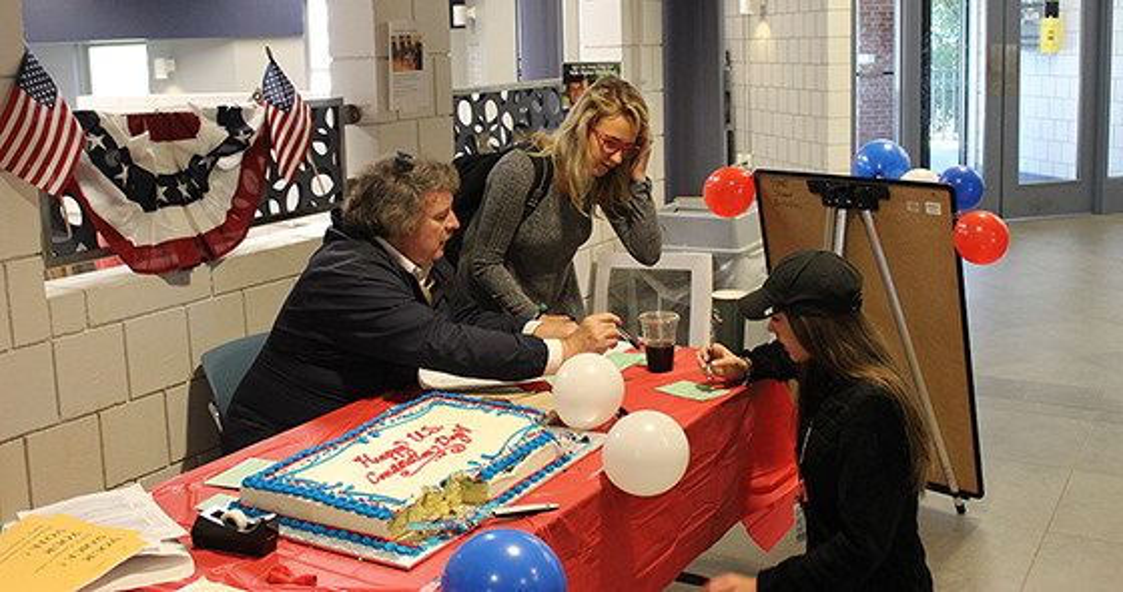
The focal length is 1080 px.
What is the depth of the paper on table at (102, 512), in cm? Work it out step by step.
Endpoints: (34, 509), (185, 536)
Actual size ~ 27.4 cm
Size in the image = sqrt((185 - 34)**2 + (536 - 509)**2) = 153 px
Depth = focal length * actual size / size in the image = 1080 * 27.4 / 153 = 193.4 cm
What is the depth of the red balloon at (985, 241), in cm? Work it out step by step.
Endpoints: (953, 237), (1010, 237)
Actual size ~ 16.2 cm
Size in the image = 1010 - 953 = 57 px
Depth = focal length * actual size / size in the image = 1080 * 16.2 / 57 = 306.9 cm
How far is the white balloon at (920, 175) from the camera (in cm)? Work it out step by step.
Endpoints: (901, 176), (939, 179)
Actual size ~ 12.9 cm
Size in the image = sqrt((939 - 901)**2 + (179 - 176)**2) = 38 px
Depth = focal length * actual size / size in the image = 1080 * 12.9 / 38 = 366.6 cm
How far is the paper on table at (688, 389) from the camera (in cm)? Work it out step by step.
Endpoints: (655, 389), (730, 391)
Actual size ~ 18.9 cm
Size in the image = sqrt((730 - 655)**2 + (391 - 389)**2) = 75 px
Depth = focal length * actual size / size in the image = 1080 * 18.9 / 75 = 272.2 cm
